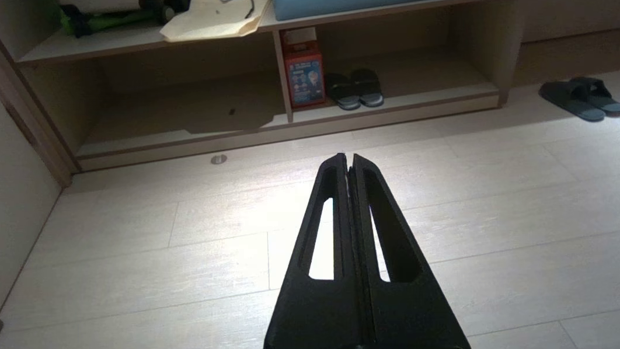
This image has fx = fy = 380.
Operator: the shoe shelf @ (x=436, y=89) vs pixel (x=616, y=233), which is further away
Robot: shoe shelf @ (x=436, y=89)
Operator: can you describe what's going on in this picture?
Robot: a black gripper is pointing out over a pale plank floor, toward a low wooden shelf unit. there's a red box and a pair of dark slippers in the lower part of the shelf, with some other things on top. another pair of dark slippers is on the floor off to the right.
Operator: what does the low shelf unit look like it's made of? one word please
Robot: wood
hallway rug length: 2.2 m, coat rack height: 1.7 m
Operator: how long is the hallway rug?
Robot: the hallway rug is 2.2 m long.
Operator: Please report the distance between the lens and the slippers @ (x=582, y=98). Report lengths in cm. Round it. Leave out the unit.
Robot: 140
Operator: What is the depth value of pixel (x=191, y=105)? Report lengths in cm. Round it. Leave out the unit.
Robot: 158
